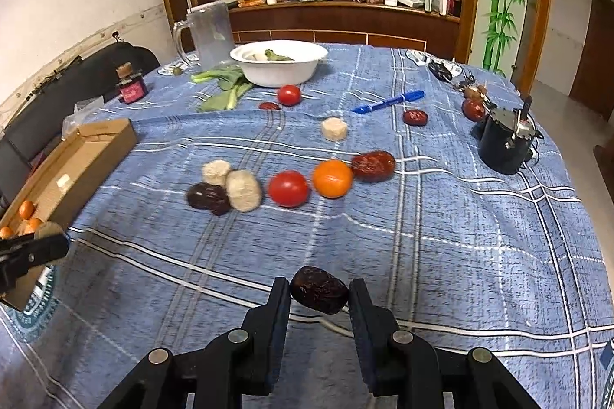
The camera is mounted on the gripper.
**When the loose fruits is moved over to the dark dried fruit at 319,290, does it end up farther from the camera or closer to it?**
closer

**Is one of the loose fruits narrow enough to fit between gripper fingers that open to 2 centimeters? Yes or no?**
no

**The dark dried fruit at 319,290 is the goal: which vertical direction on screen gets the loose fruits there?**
down

